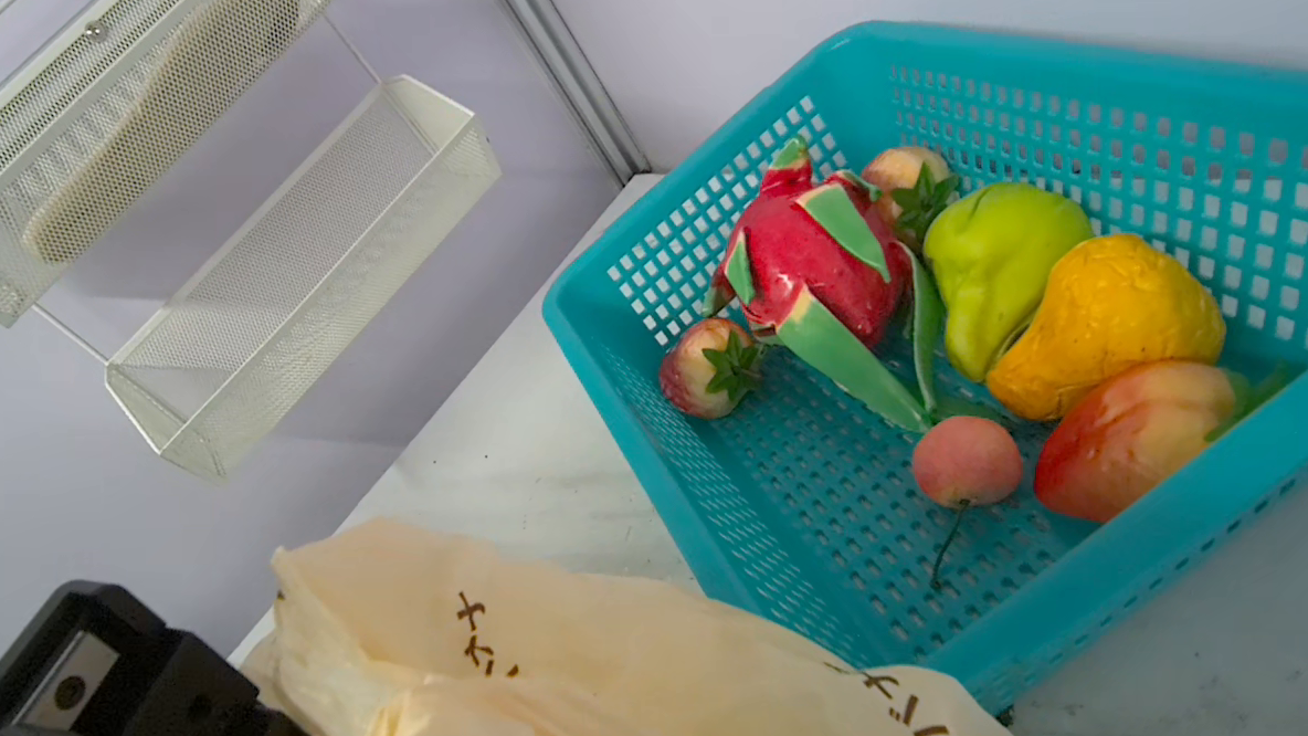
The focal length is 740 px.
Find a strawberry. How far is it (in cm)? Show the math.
Location: (714, 361)
Edges: (678, 340), (743, 398)
Span in the image = √((743 − 678)² + (398 − 340)²) = 87 px
Actual span ≈ 5.0 cm
Distance = focal length × actual span / span in the image = 740 × 5.0 / 87 = 42.5 cm
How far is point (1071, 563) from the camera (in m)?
0.205
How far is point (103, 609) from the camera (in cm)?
15.5
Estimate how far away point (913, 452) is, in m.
0.373
